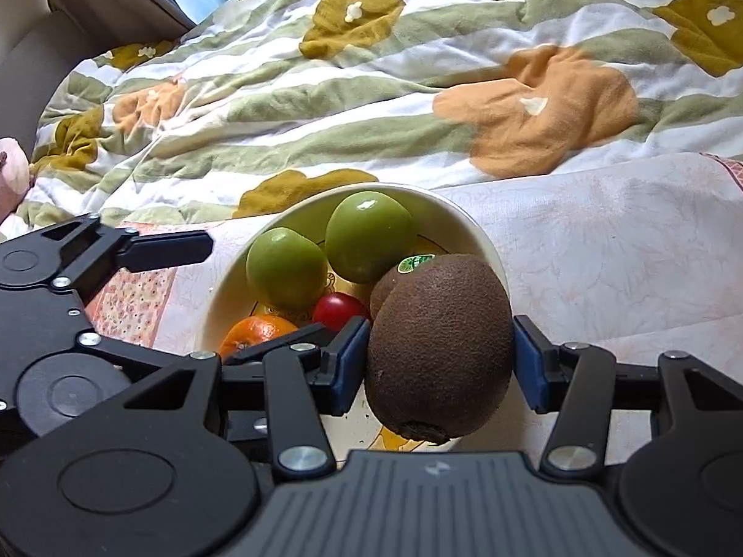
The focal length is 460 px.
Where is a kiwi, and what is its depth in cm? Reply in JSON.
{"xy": [441, 345], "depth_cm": 11.5}
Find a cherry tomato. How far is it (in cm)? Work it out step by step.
Location: (335, 306)
Endpoints: (313, 321), (360, 300)
Size in pixels = √((360 - 313)² + (321 - 300)²) = 51 px
Real size ≈ 2.9 cm
Depth = focal length · real size / size in pixels = 460 · 2.9 / 51 = 26.2 cm
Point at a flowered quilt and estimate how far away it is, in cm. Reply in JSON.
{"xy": [584, 40], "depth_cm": 63.7}
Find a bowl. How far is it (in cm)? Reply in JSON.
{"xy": [444, 229], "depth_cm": 27.3}
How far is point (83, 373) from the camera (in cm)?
10.8
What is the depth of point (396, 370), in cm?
11.6
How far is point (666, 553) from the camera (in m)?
0.04
